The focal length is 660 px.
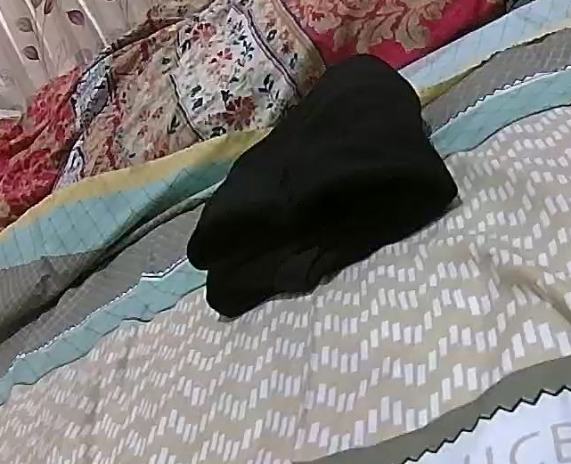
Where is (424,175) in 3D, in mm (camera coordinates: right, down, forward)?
(90, -38, 427)

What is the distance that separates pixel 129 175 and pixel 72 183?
127 millimetres

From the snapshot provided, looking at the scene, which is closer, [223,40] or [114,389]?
[114,389]

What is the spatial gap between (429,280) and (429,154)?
10.1 cm

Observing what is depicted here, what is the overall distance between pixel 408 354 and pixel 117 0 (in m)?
1.270

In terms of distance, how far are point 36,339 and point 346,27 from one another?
1.703ft

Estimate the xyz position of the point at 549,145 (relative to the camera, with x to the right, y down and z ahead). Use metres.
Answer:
(0.167, -0.060, 0.403)

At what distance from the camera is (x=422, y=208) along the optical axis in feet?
1.417

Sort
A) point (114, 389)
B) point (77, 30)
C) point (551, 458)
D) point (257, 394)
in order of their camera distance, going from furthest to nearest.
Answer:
point (77, 30), point (114, 389), point (257, 394), point (551, 458)

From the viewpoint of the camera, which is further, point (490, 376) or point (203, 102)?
point (203, 102)

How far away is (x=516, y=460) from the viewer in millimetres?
219

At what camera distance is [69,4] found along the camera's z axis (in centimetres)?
137.2

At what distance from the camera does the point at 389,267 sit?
41.8cm

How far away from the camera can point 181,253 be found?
676 mm

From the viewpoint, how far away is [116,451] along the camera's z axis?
0.423 metres

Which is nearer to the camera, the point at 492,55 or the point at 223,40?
the point at 492,55

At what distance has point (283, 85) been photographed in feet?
2.479

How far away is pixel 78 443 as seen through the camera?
44.5 cm

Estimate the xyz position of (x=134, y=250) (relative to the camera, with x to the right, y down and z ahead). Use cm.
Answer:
(-18.0, 1.8, 77.2)

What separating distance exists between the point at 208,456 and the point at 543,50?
0.448 m

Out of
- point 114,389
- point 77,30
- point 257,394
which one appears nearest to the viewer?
point 257,394

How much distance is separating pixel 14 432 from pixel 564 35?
25.06 inches

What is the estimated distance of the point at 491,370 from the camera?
10.73 inches
